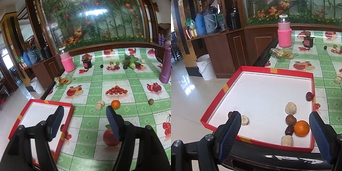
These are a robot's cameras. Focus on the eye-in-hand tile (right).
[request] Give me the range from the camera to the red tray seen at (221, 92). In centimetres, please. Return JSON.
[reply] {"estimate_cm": 35.1}
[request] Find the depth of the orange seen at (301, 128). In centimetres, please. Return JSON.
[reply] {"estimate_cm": 22.1}
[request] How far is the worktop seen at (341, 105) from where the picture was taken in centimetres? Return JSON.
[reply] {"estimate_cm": 27.3}
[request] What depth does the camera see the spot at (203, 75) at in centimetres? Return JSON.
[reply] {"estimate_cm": 196.6}
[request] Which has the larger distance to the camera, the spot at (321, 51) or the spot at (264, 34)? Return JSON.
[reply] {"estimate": "spot at (264, 34)"}
